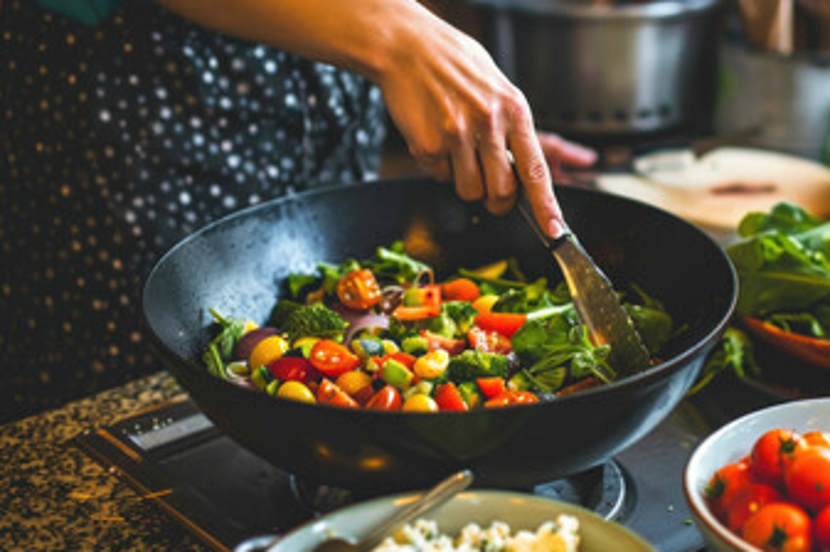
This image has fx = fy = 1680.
(1) For this image, determine the depth of the spot at pixel (567, 356). In centimetres, please. Reply in plain English.
Solution: The distance between the lens and the spot at pixel (567, 356) is 91.1cm.
(2) For this image, determine the depth of the wooden cutting board. In centimetres, please. Reply in plain English.
Solution: The distance between the lens and the wooden cutting board is 133.7cm.
(3) For this image, determine the depth of the gas burner. In centimetres, please. Reply in plain English.
Solution: The distance between the lens and the gas burner is 92.1cm.
(4) For this image, determine the depth of the spot at pixel (114, 48). In centimetres, please. Reply in plain English.
Solution: The distance between the lens and the spot at pixel (114, 48) is 112.1cm.
(5) For this image, determine the depth of the spot at pixel (745, 109). In centimetres, please. Reply in plain English.
Solution: The distance between the lens and the spot at pixel (745, 109) is 159.5cm.
